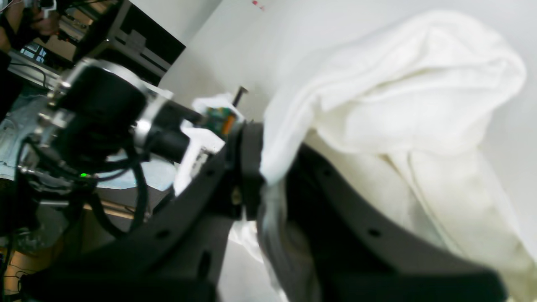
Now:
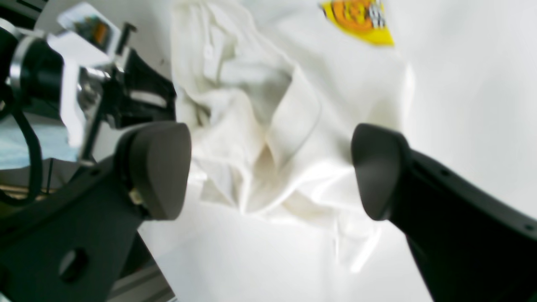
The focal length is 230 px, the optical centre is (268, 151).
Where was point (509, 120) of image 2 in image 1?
out of view
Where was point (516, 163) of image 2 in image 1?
out of view
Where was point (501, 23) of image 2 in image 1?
out of view
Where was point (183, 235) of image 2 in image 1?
[239, 290]
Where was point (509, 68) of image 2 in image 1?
out of view
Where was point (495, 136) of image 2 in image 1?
out of view
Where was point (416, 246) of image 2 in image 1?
on the gripper
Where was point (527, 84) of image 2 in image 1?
out of view
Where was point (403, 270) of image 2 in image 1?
out of view
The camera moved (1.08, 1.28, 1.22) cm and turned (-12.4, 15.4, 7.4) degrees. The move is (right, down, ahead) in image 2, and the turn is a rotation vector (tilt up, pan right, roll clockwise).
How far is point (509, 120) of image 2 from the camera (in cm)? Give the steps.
In image 1: out of view, so can't triangulate
Estimated depth ≈ 18.8 cm
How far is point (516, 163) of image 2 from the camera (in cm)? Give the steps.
In image 1: out of view, so can't triangulate
Estimated depth ≈ 18.4 cm
